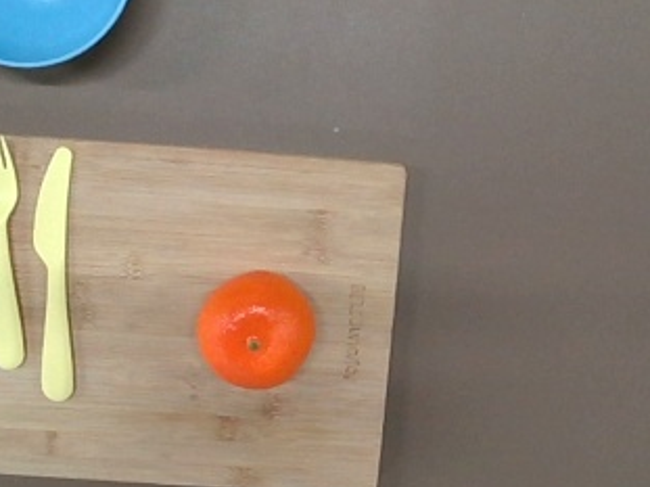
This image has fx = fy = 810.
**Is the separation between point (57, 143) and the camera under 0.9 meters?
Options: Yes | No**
Yes

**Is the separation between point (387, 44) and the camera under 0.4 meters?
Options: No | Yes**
No

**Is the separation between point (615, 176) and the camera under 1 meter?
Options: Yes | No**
Yes

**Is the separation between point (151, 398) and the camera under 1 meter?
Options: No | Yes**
Yes

